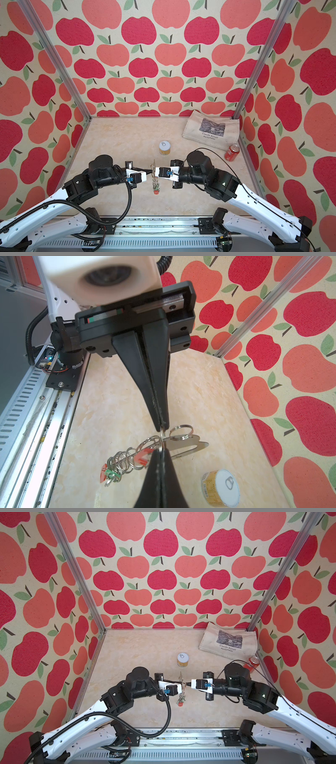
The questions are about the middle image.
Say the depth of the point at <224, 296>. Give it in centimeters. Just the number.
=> 66.5
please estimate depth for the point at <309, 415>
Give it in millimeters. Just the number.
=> 543
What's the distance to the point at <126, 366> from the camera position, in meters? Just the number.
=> 0.109
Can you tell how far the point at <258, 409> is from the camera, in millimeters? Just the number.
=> 695
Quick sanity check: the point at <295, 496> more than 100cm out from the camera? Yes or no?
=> no
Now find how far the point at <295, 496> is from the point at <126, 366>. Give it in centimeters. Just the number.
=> 75.9
